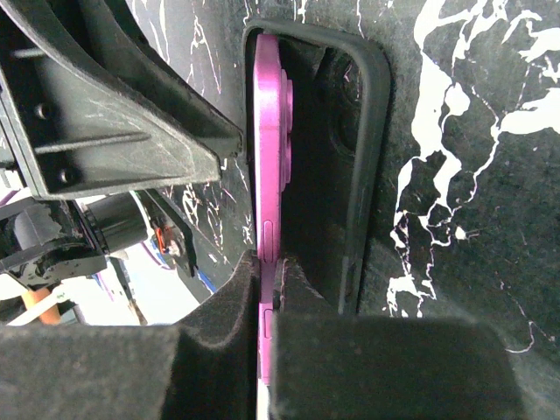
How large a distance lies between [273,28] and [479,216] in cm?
10.4

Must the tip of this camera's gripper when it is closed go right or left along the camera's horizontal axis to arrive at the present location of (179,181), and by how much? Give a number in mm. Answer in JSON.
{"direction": "left", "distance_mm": 43}

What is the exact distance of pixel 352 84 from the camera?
13.7 cm

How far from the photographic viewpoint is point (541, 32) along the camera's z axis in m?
0.086

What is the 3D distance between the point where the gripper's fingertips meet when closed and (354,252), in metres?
0.039

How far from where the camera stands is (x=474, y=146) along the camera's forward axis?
109 millimetres

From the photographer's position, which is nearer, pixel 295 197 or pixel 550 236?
pixel 550 236

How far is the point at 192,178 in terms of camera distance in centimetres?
17.8

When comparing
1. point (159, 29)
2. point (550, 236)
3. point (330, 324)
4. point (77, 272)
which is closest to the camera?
point (330, 324)

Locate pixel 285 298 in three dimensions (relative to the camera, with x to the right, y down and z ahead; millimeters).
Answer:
(1, 22, 93)

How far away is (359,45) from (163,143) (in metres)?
0.097

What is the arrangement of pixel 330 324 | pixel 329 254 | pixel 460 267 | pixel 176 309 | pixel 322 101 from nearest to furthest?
pixel 330 324 → pixel 460 267 → pixel 322 101 → pixel 329 254 → pixel 176 309

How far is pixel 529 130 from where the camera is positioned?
9.5 cm

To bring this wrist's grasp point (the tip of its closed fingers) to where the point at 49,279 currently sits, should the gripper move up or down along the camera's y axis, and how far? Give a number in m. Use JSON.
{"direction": "down", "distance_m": 0.048}

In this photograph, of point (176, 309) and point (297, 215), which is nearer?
point (297, 215)

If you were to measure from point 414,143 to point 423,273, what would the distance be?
5.1 cm

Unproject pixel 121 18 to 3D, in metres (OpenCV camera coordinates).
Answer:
(-0.081, -0.098, 0.196)

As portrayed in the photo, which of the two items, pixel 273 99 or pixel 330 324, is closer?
pixel 330 324

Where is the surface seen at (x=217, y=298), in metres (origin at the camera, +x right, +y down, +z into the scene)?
(-0.015, 0.022, 0.094)

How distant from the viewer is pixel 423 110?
0.118 metres

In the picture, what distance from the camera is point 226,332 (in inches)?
2.80

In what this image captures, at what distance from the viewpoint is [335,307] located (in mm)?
200

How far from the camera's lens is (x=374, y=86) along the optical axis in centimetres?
12.2

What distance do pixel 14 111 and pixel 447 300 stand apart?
0.619 ft

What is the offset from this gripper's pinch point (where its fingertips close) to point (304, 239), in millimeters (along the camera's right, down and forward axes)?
(16, -3, 54)

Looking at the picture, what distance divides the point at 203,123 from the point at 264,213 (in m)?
0.100

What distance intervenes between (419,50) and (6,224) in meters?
0.387
